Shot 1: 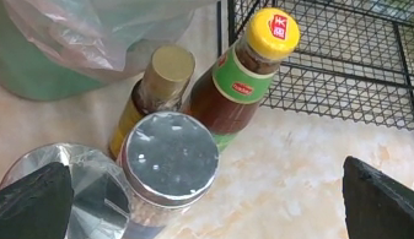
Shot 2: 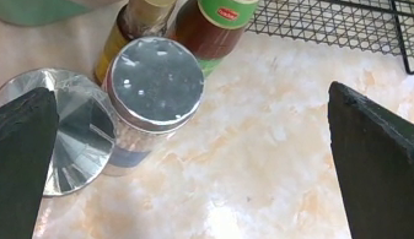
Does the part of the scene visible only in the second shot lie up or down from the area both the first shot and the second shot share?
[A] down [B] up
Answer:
A
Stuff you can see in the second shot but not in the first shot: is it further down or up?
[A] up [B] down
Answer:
B
